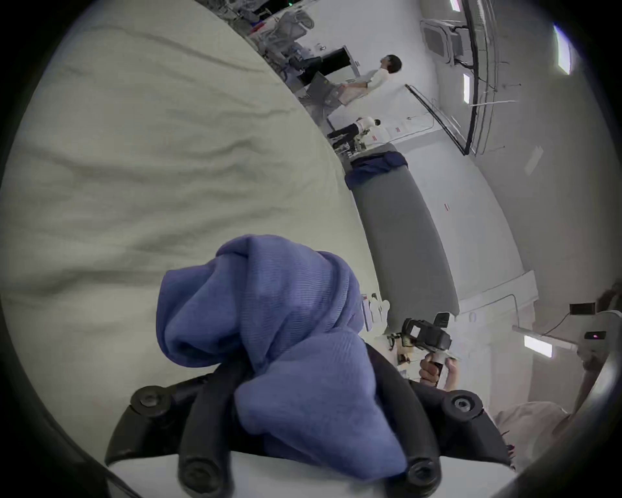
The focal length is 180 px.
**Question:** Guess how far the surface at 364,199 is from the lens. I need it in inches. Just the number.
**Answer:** 54.0

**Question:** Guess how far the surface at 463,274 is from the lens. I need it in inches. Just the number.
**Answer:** 191.1

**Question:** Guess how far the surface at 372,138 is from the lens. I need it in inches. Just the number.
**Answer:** 278.7

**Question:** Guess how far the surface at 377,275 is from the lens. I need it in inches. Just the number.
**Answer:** 46.9

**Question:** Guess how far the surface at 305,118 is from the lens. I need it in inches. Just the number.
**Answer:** 36.0

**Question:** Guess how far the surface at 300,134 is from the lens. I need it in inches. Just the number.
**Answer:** 28.2

